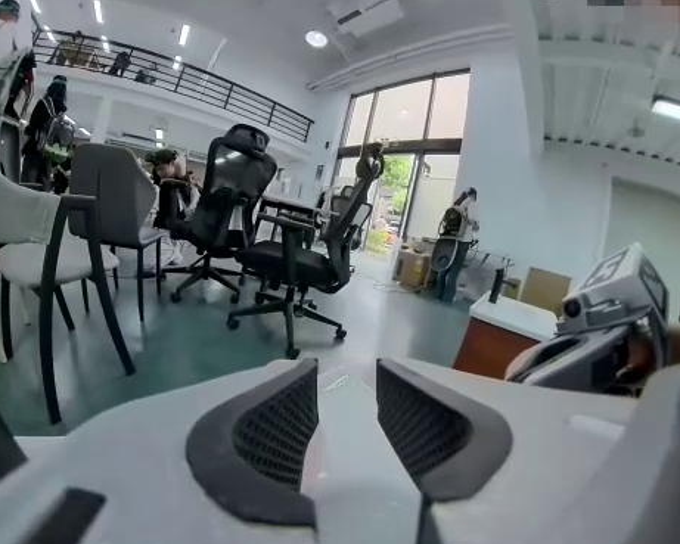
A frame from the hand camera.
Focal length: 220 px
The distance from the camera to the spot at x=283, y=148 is 5.51 m.
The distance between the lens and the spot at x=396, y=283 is 3.23 m.
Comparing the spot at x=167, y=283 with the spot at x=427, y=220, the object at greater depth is the spot at x=427, y=220.
